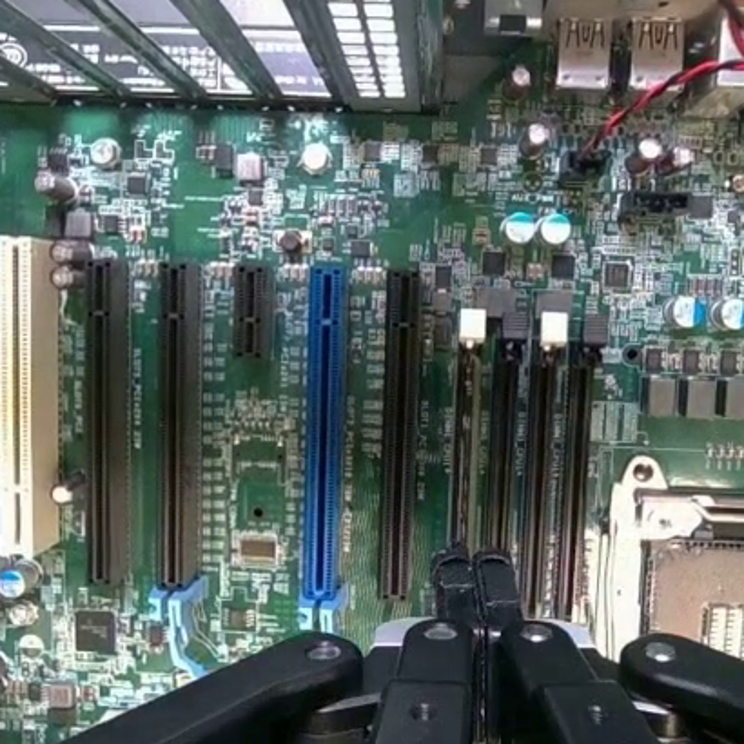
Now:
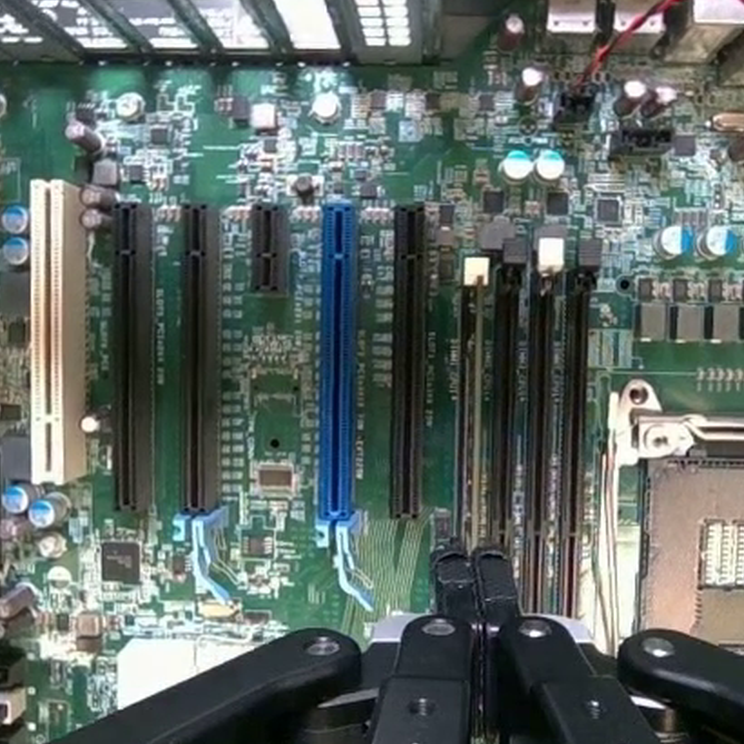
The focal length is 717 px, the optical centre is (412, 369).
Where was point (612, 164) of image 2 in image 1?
[622, 225]
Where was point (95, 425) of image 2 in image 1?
[67, 495]
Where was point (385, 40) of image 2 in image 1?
[378, 92]
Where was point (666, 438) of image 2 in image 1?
[671, 518]
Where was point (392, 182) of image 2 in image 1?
[386, 239]
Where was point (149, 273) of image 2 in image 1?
[125, 331]
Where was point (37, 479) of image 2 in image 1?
[5, 551]
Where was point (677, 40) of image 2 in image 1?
[698, 98]
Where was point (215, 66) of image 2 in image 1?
[196, 109]
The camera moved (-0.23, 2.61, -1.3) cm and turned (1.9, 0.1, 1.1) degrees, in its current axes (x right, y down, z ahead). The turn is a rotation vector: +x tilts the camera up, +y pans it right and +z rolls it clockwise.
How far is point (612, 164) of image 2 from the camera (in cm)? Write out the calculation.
Same point in image 1: (622, 225)
Lens distortion: small
Corrected for the turn = (622, 225) rotated by (-1.9, -0.1, -1.1) degrees = (617, 246)
Parallax in y = 246 - 164 = 82 px
Pixels from centre = 246 - 369 = -123 px
Depth = (focal length × move down - pixels from centre × move ahead) / parallax = (717 × 2.61 - (-123) × (-1.3)) / 82 = (1871.37 - 159.9) / 82 = 1711.47 / 82 = 20.9 cm
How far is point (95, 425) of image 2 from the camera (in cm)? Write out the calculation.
Same point in image 1: (67, 495)
Lens distortion: small
Corrected for the turn = (67, 495) rotated by (-1.9, -0.1, -1.1) degrees = (66, 526)
Parallax in y = 526 - 425 = 101 px
Pixels from centre = 526 - 369 = 157 px
Depth = (focal length × move down - pixels from centre × move ahead) / parallax = (717 × 2.61 - 157 × (-1.3)) / 101 = (1871.37 - (-204.1)) / 101 = 2075.47 / 101 = 20.5 cm
